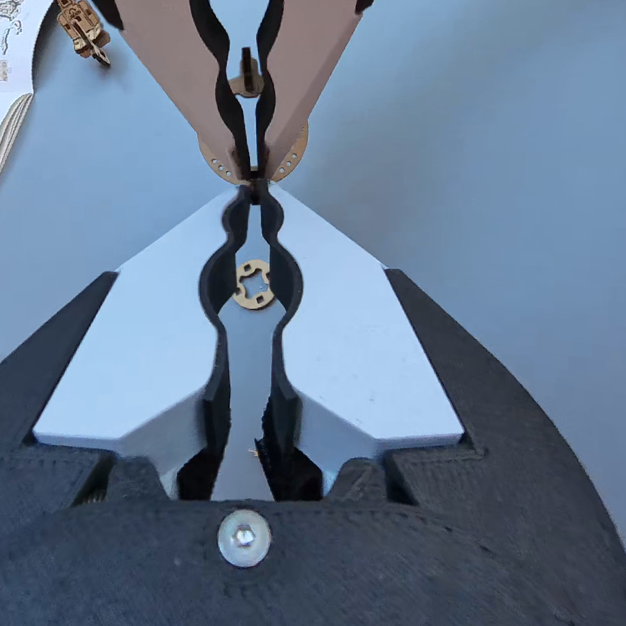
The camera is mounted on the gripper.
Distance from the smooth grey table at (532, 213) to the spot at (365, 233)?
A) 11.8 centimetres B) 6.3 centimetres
B
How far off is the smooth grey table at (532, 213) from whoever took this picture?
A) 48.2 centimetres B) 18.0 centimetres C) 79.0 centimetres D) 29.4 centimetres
B
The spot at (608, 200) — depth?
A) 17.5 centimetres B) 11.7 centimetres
A
